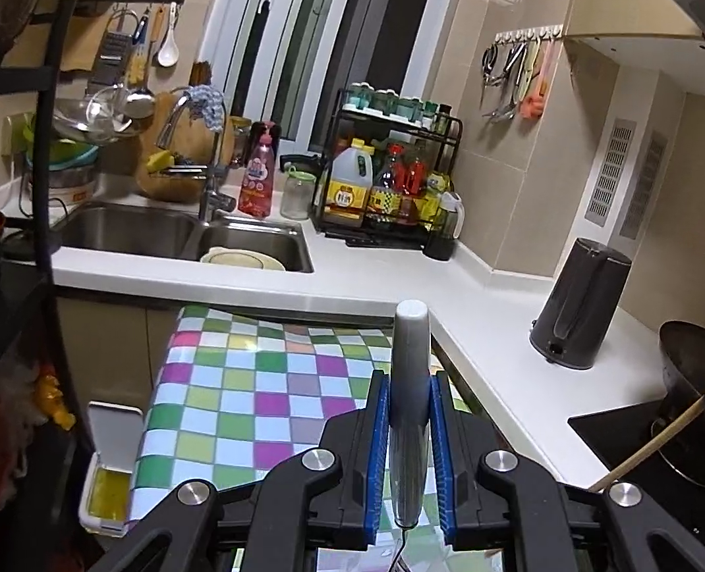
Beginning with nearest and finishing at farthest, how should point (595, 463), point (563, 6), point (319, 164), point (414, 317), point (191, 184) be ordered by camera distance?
1. point (414, 317)
2. point (595, 463)
3. point (563, 6)
4. point (191, 184)
5. point (319, 164)

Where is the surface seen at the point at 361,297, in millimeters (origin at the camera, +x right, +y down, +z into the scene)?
(18, 24, 843)

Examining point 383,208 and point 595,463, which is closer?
point 595,463

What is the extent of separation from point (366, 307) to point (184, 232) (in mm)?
615

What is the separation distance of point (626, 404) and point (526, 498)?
77.0 cm

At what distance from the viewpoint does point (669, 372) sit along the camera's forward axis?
46.5 centimetres

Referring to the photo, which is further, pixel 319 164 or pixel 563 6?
pixel 319 164

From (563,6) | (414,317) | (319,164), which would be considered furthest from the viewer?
(319,164)

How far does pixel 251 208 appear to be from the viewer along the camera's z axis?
120.2 centimetres

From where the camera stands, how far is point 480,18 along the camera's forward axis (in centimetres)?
113.4

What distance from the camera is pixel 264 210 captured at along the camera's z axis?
1.219 m

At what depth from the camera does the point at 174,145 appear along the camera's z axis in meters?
0.935

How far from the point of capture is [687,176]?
75.8 cm

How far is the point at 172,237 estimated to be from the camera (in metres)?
1.097

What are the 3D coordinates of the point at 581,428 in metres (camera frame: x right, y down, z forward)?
(0.358, 0.233, 0.543)

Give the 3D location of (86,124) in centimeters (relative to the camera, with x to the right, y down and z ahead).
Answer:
(-73.0, -41.8, 85.1)

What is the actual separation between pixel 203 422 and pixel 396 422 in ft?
1.533

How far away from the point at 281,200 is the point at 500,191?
0.682 meters

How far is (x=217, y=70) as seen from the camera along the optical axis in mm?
1176

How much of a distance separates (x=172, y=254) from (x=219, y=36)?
2.397ft

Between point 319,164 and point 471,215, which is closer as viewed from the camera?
point 471,215

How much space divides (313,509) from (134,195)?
1.316 meters

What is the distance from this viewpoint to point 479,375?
658 millimetres
